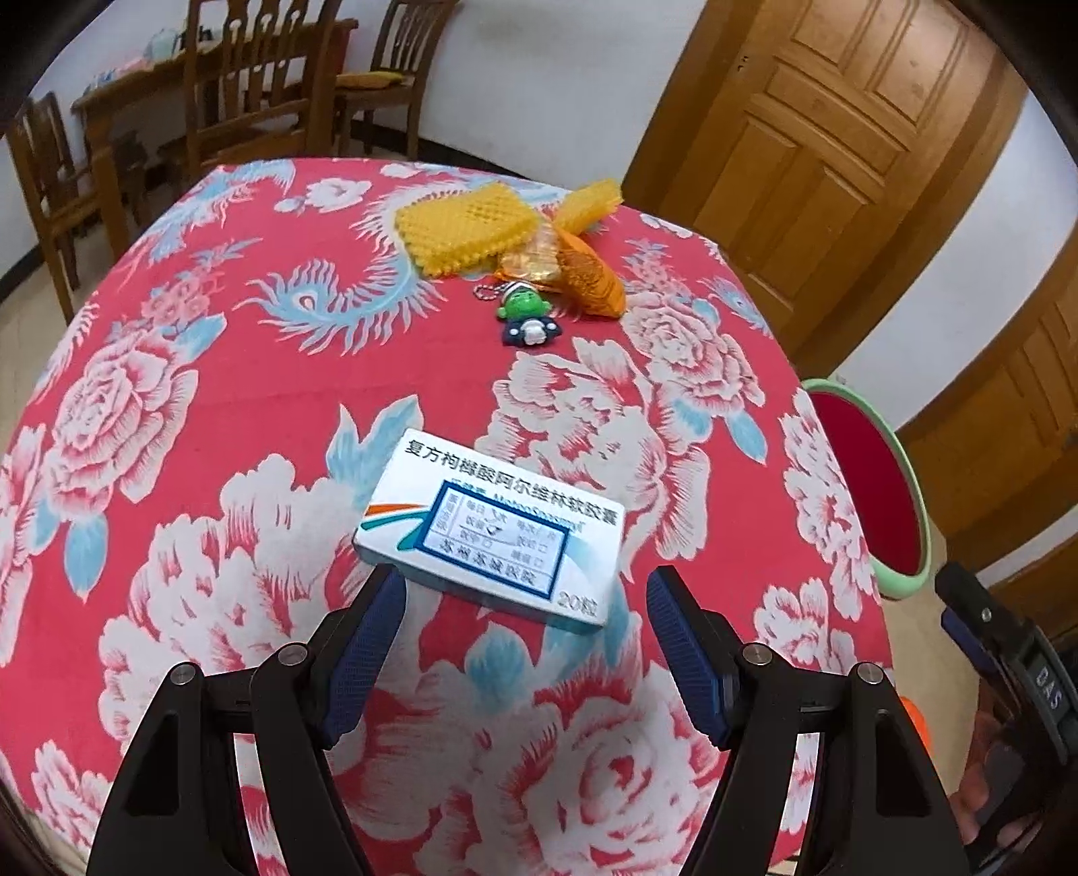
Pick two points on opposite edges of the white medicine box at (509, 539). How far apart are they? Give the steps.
Actual size ≈ 9.0 cm
Edges: (373, 489), (615, 578)
Apparent size = sqrt((615 - 373)^2 + (578 - 489)^2) = 258 px
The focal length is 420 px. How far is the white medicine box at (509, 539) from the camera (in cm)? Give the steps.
Depth = focal length * actual size / apparent size = 420 * 9.0 / 258 = 14.7 cm
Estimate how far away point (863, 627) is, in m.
0.186
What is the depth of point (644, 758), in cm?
12.7
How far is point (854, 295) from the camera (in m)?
1.037
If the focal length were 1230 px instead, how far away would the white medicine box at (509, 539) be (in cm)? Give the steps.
Depth = focal length * actual size / apparent size = 1230 * 9.0 / 258 = 42.9 cm
